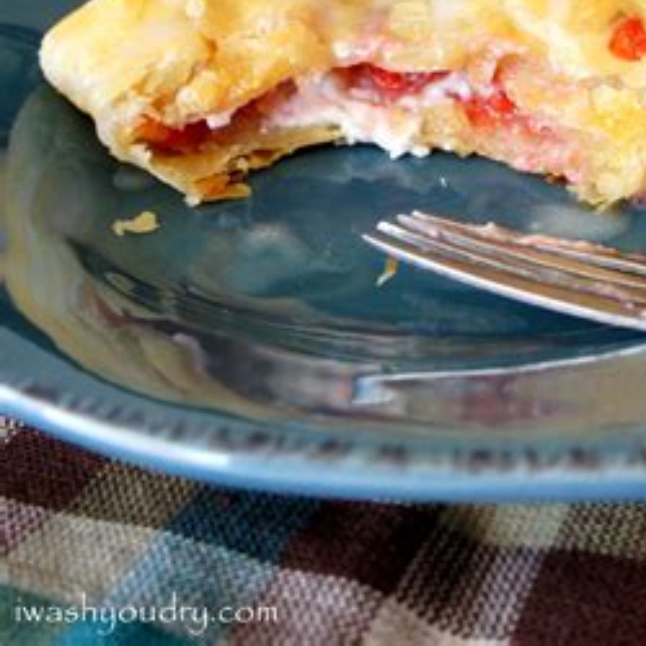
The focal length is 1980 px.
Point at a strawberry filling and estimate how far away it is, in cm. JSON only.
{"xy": [386, 117], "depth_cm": 32.6}
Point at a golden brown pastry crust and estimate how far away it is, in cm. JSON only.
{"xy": [468, 6], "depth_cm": 31.6}
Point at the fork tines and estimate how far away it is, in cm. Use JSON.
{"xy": [536, 267], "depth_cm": 27.5}
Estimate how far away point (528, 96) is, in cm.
32.0
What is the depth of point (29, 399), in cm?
23.4
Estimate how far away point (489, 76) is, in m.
0.321
